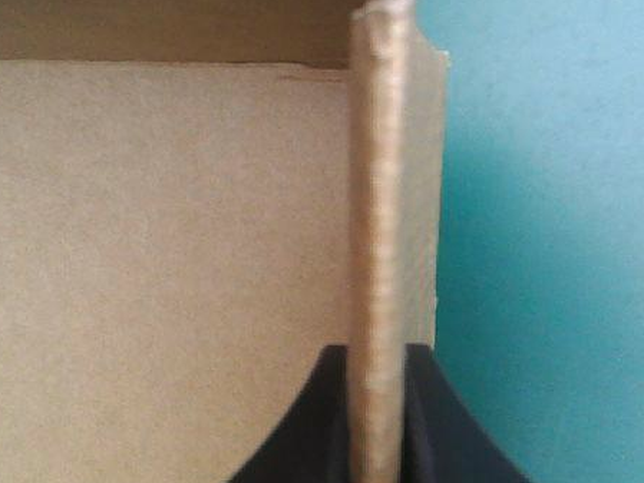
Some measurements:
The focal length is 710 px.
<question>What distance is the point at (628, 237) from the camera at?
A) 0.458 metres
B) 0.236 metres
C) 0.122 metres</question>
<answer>B</answer>
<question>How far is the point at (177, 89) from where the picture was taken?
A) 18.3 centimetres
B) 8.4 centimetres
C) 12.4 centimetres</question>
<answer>A</answer>
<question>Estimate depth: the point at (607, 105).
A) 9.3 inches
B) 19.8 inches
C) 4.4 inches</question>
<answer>A</answer>
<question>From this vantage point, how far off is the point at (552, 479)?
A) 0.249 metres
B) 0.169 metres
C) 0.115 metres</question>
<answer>A</answer>
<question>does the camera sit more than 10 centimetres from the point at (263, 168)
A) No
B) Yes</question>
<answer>B</answer>
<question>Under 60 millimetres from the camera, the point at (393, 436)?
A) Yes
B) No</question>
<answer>B</answer>
